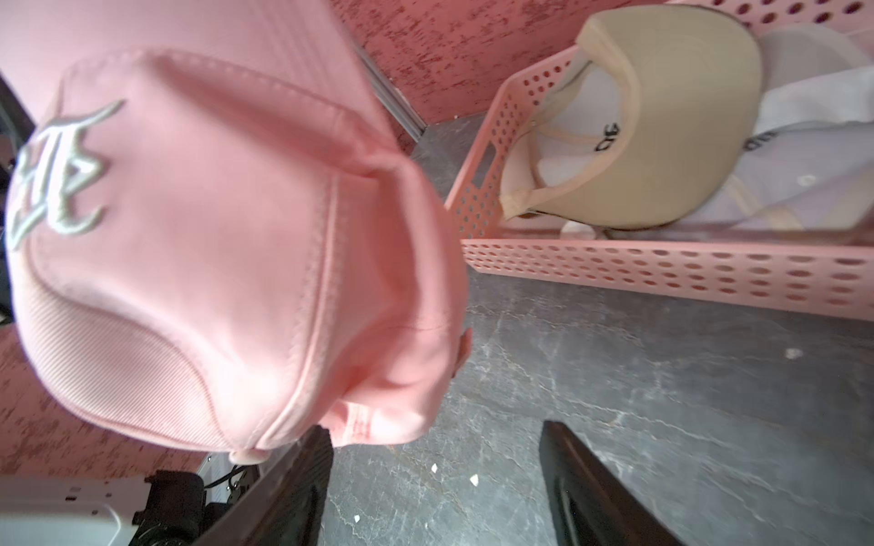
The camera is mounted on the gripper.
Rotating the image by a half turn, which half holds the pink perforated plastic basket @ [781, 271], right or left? Left
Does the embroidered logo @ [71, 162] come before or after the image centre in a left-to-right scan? Before
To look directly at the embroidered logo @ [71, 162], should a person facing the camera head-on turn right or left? Right
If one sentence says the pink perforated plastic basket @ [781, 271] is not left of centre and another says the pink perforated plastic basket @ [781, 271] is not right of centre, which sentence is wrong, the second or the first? The second
